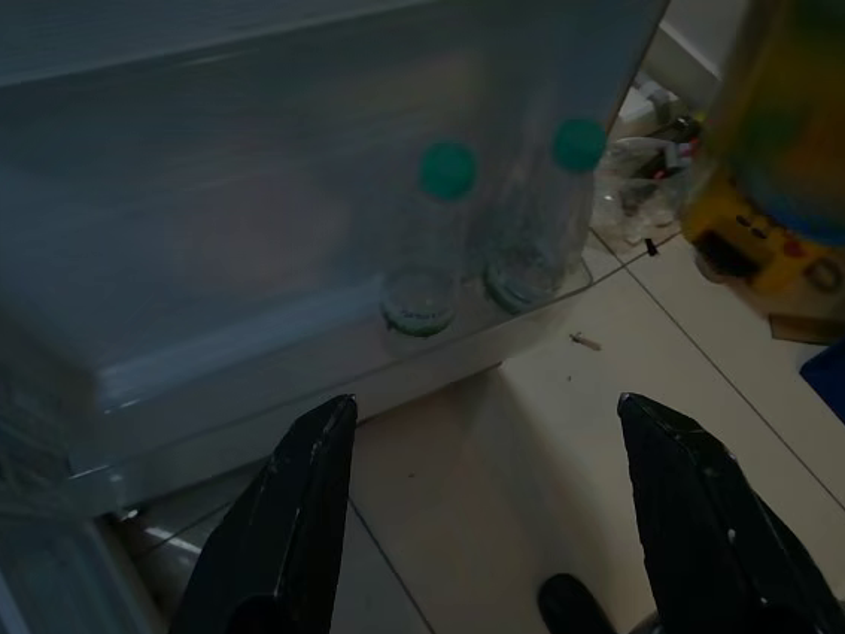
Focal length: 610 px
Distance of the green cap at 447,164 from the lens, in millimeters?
306 millimeters
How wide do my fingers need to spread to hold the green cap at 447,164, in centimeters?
2.8 centimeters
